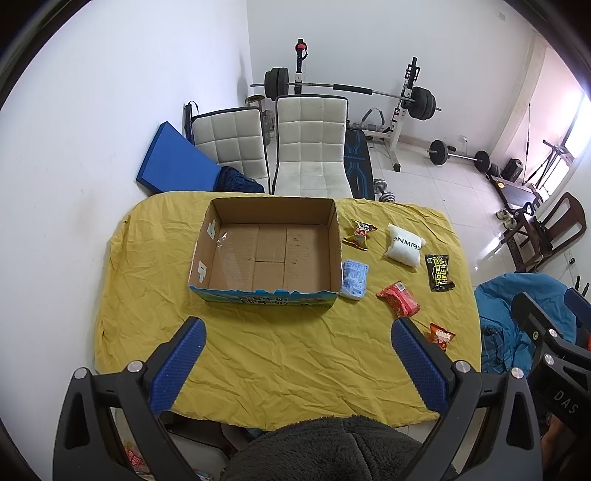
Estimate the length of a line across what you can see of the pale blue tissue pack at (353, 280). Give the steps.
True size ≈ 9.6 cm
Edge pixels: (352, 299), (356, 261)
Apparent size = √((356 − 352)² + (299 − 261)²) = 38 px
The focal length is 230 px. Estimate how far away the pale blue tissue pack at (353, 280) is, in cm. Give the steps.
Depth = focal length × true size / apparent size = 230 × 9.6 / 38 = 58.1 cm
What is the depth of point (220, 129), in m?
0.951
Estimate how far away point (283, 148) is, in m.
1.189
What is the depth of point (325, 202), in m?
0.562
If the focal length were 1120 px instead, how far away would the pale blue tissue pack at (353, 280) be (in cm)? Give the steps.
Depth = focal length × true size / apparent size = 1120 × 9.6 / 38 = 282.9 cm
